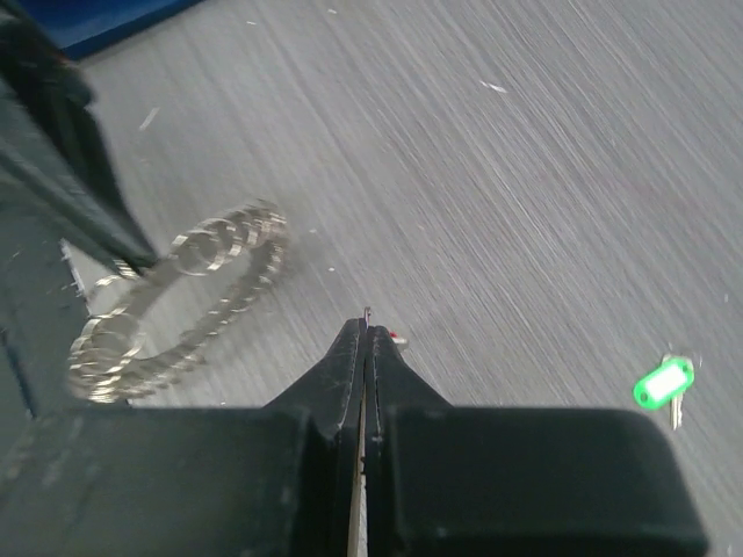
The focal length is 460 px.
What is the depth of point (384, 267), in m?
0.35
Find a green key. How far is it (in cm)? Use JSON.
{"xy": [671, 377], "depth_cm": 33.3}
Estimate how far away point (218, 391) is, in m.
0.32
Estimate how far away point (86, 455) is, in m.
0.03
